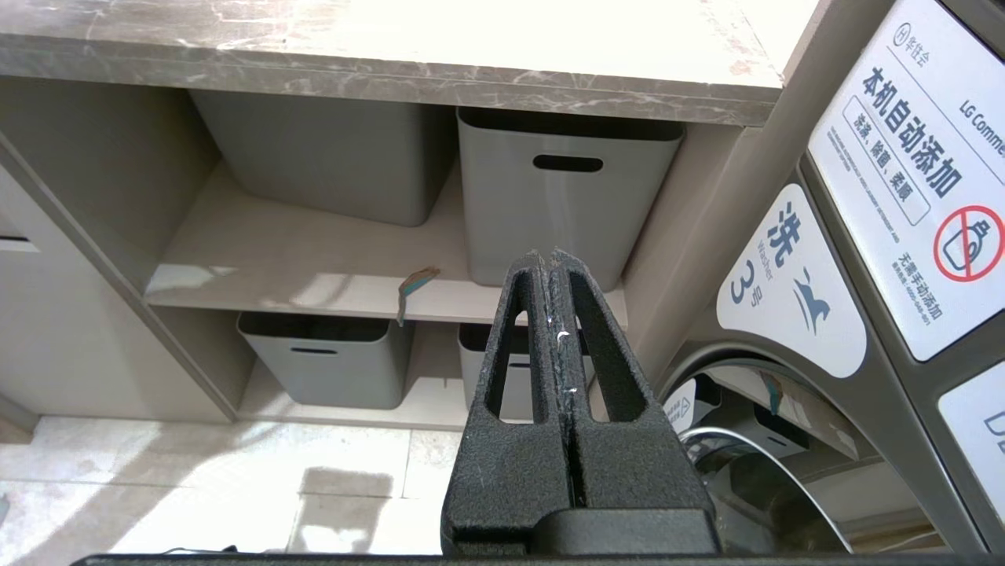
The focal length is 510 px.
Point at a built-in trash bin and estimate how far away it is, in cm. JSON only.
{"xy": [563, 171], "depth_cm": 58.6}
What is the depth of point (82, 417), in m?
1.064
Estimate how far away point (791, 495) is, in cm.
35.5
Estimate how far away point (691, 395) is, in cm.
51.3
